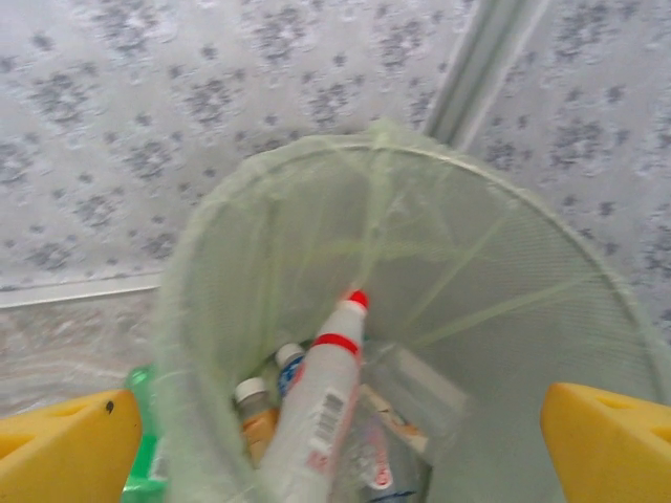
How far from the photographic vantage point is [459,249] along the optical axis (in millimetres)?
335

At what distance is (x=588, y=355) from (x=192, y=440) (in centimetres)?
24.0

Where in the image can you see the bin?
[492,272]

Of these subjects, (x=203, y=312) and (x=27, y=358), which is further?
(x=27, y=358)

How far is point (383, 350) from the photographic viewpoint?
39.9 cm

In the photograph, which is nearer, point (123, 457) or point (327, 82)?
point (123, 457)

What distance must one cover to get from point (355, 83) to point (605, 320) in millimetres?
296

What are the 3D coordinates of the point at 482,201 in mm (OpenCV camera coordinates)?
(108, -37, 302)

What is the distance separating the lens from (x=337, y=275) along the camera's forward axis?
373 mm

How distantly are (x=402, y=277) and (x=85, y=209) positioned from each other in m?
0.33

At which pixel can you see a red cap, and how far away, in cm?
(359,298), 39.1 cm

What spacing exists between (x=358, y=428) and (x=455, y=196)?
0.22m

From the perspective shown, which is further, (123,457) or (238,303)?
(238,303)

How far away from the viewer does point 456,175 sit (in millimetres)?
298

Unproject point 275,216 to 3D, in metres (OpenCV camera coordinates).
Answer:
(-0.041, -0.024, 0.275)

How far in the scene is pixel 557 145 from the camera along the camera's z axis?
357mm

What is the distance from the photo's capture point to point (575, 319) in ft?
0.89

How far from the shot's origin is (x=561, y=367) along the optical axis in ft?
0.91

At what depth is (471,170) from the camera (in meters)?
0.29
